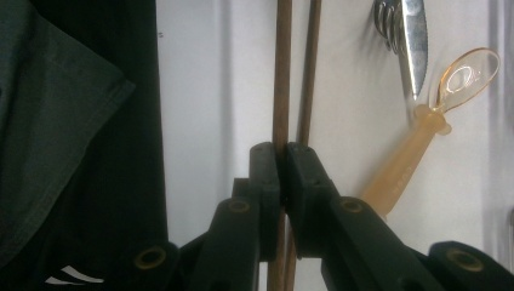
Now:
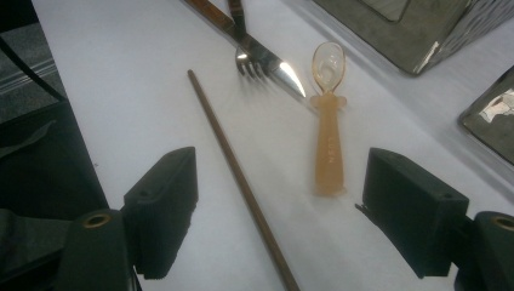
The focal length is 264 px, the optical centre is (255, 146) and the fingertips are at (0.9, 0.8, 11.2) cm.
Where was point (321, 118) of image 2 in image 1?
[414, 135]
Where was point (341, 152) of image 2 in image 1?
[407, 185]
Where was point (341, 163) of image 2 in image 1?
[399, 196]
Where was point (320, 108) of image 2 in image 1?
[420, 123]
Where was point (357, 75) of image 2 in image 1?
[478, 103]
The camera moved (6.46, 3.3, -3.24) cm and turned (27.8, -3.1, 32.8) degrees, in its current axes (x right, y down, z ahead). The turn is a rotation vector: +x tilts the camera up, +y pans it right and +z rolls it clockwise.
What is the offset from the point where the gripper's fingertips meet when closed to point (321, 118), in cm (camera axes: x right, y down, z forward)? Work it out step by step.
Same point in image 1: (414, 135)
Lens distortion: small
Without the rotation = (414, 135) rotated by (-27.8, 3.1, -32.8) degrees = (440, 167)
Shift in x = 440 − 321 = 119 px
Pixels from centre = 440 − 255 = 185 px
Depth = (focal length × move right − pixels from centre × move ahead) ÷ shift = (264 × 6.46 − 185 × (-3.24)) ÷ 119 = (1705.44 − (-599.4)) ÷ 119 = 2304.84 ÷ 119 = 19.4 cm
Right of the camera = (x − centre x) × depth ÷ focal length = (321 − 255) × 19.4 ÷ 264 = 4.8 cm
Down from the camera = (y − centre y) × depth ÷ focal length = (118 − 146) × 19.4 ÷ 264 = -2.1 cm
From the fingertips = (right, down, depth) − fingertips = (4.8, -2.1, 19.4) − (0.9, 0.8, 11.2) = (3.9, -2.9, 8.2) cm
Would closing now pinch that exact spot? no
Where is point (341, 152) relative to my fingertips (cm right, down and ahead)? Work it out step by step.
Same point in image 1: (407, 185)
Lens distortion: small
Without the rotation = (407, 185) rotated by (-27.8, 3.1, -32.8) degrees = (481, 215)
Shift in x = 481 − 341 = 140 px
Pixels from centre = 481 − 255 = 226 px
Depth = (focal length × move right − pixels from centre × move ahead) ÷ shift = (264 × 6.46 − 226 × (-3.24)) ÷ 140 = (1705.44 − (-732.24)) ÷ 140 = 2437.68 ÷ 140 = 17.4 cm
Right of the camera = (x − centre x) × depth ÷ focal length = (341 − 255) × 17.4 ÷ 264 = 5.7 cm
Down from the camera = (y − centre y) × depth ÷ focal length = (152 − 146) × 17.4 ÷ 264 = 0.4 cm
From the fingertips = (right, down, depth) − fingertips = (5.7, 0.4, 17.4) − (0.9, 0.8, 11.2) = (4.8, -0.4, 6.2) cm
Would closing now pinch that exact spot? no
